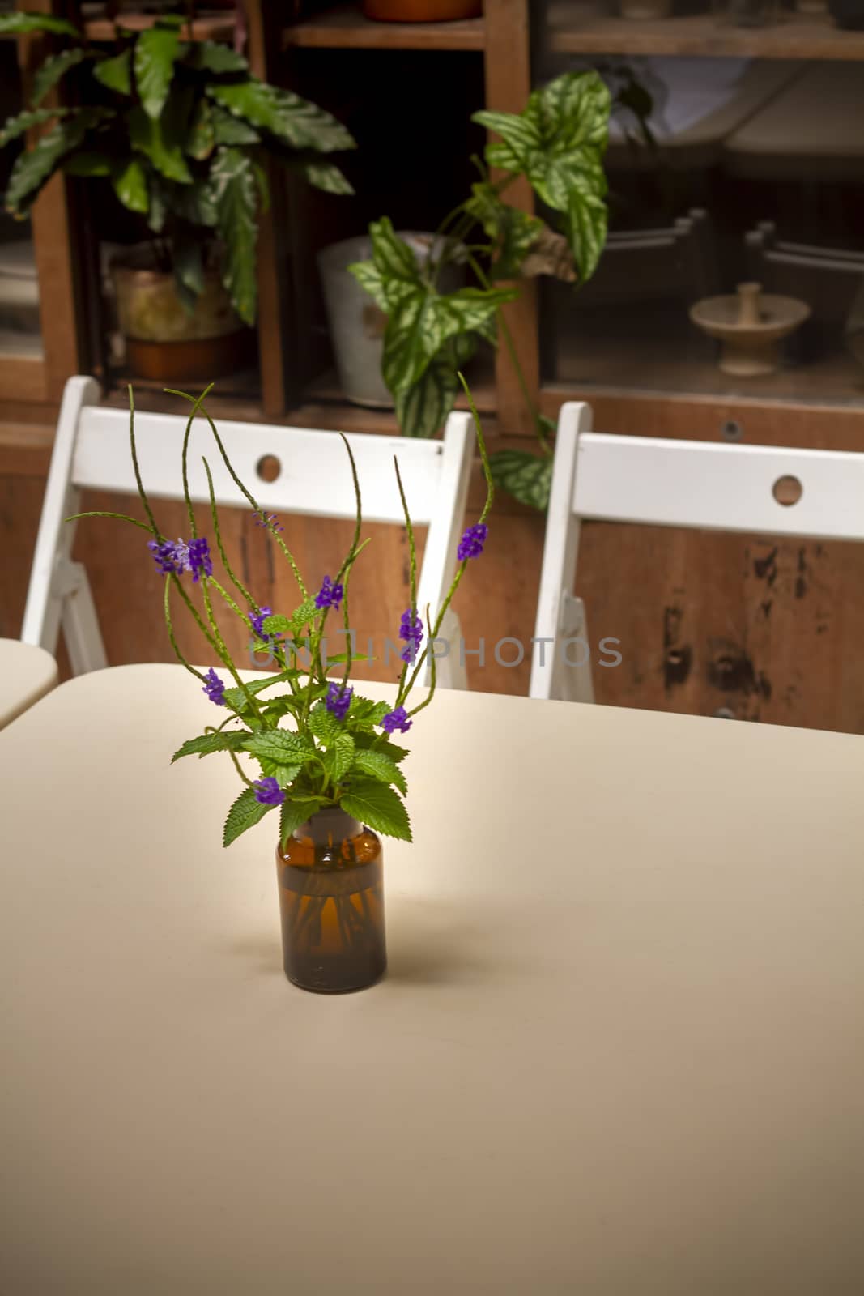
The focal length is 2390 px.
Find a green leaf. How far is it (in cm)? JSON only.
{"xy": [561, 157], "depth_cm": 245.8}
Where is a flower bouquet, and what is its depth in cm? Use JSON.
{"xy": [304, 722], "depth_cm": 164.5}
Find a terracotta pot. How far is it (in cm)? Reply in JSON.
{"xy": [176, 326], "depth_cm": 273.9}
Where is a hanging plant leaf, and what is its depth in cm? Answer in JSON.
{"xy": [237, 227], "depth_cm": 254.0}
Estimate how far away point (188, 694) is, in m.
1.946
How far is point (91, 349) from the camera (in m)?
2.769
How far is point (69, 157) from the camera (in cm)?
258.4
